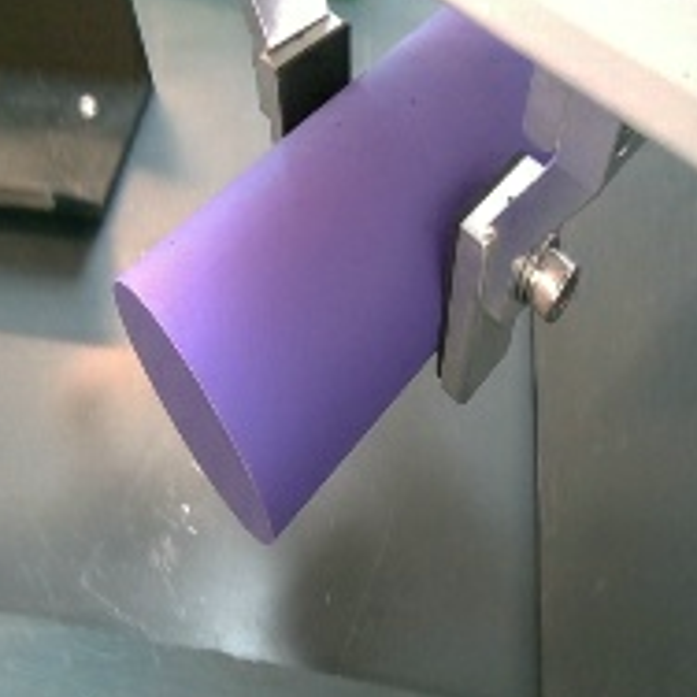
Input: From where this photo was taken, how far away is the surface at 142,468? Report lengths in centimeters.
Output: roughly 22.7 centimeters
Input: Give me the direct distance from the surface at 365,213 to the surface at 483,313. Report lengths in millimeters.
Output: roughly 28 millimeters
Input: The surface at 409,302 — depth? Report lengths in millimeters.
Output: roughly 117 millimeters
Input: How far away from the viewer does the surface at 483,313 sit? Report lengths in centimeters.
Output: roughly 11.4 centimeters
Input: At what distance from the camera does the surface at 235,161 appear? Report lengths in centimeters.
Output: roughly 30.2 centimeters
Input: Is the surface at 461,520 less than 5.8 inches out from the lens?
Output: no
